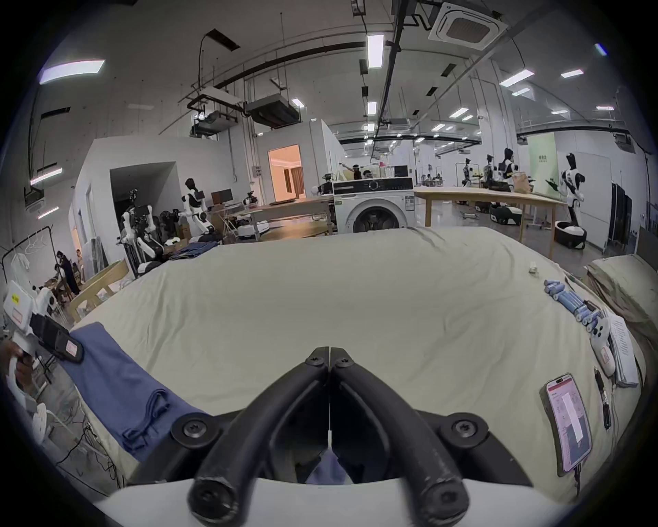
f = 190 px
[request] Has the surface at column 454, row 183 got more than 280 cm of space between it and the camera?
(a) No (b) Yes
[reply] b
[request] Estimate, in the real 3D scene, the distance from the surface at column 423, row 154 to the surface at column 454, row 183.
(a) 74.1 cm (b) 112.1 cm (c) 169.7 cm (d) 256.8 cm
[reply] c
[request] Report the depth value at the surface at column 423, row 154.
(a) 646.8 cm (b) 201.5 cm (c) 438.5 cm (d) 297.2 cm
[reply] a
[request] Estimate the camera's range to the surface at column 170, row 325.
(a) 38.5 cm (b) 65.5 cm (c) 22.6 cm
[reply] a
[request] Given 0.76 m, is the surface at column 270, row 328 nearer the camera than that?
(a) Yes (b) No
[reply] a
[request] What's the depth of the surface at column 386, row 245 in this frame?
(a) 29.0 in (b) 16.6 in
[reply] a
